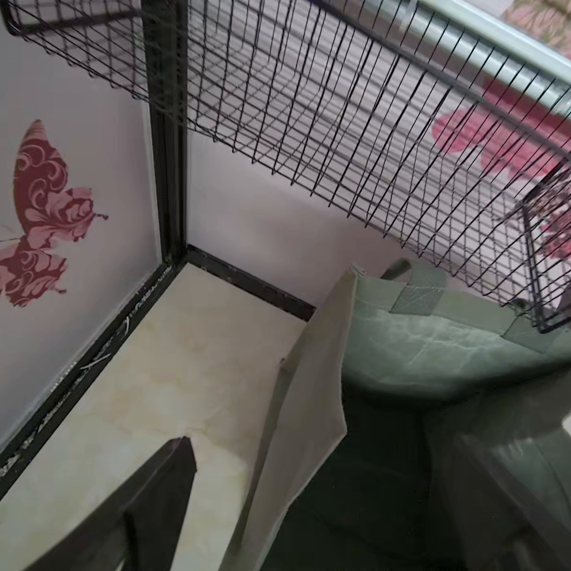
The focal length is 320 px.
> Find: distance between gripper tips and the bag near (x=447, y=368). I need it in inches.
10.7
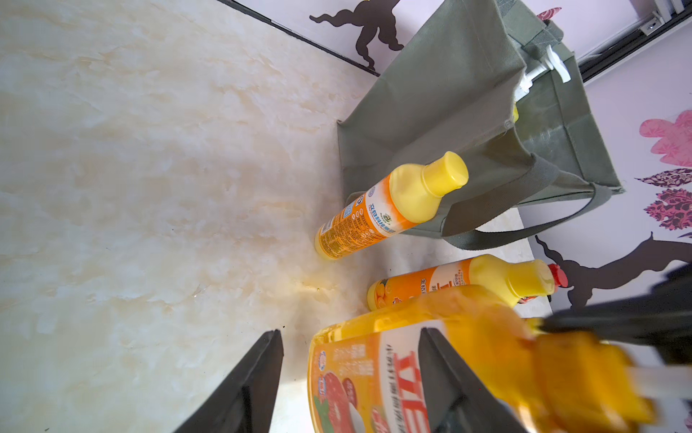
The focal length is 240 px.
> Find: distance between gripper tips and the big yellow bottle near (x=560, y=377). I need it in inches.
3.3
